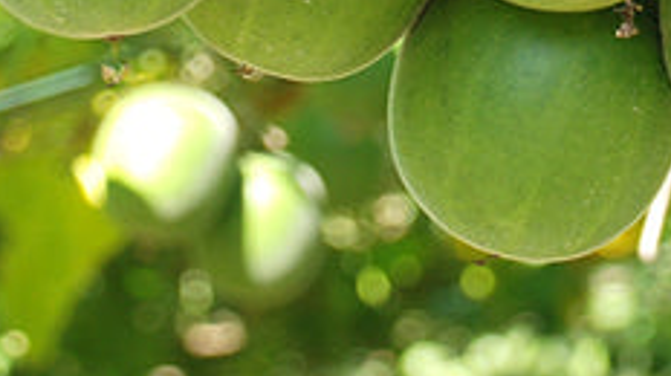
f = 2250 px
Which has the larger depth value, the green leaf near (41, 244) or the spot at (255, 27)?

It would be the green leaf near (41, 244).

The spot at (131, 296) closer than the spot at (250, 174)?

no

I want to know how far the spot at (351, 267) is from the camera.

Close to 1.103 meters.

